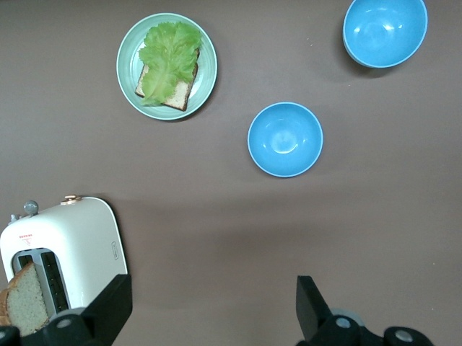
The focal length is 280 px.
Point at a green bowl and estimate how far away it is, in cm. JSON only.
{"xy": [128, 63], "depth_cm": 54.7}
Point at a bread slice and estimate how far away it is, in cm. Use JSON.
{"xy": [23, 310], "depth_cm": 44.4}
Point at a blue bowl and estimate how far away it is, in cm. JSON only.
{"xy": [384, 30], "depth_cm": 50.5}
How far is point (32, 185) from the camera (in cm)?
61.7
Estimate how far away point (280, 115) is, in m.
0.521
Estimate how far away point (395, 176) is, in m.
0.540
